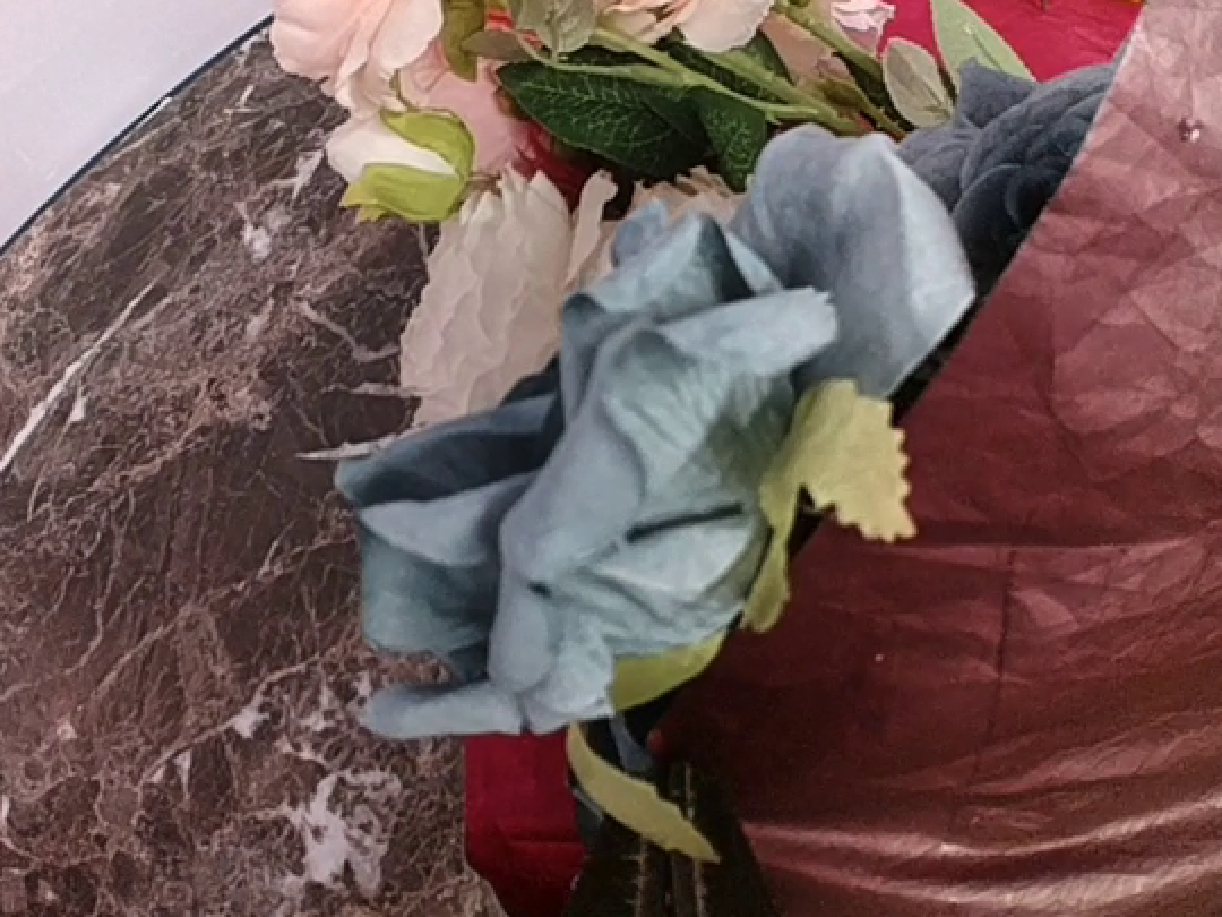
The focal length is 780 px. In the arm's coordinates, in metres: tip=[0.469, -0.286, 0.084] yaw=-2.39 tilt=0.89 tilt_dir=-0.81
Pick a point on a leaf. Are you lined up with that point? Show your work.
Leaf: at (627, 798)
Going straight down, the gripper lands at: (673, 781)
Error right in the picture ≈ -0.004 m
Error up in the picture ≈ 0.001 m
Picture right, in the arm's axes = (cos(yaw), sin(yaw)) = (cos(-2.39), sin(-2.39)) = (-0.731, -0.683)
Picture up, in the arm's axes = (-sin(yaw), cos(yaw)) = (0.683, -0.731)
Move = error right * picture right + error up * picture up = -0.004 * (-0.731, -0.683) + 0.001 * (0.683, -0.731) = (0.004, 0.002) m
New position = tip + move = (0.469, -0.286) + (0.004, 0.002) = (0.473, -0.284) m
Distance to move = sqrt(0.004^2 + 0.002^2) = 0.004 m
Lined up (within 0.02 m)? 0.004 < 0.02, so yes
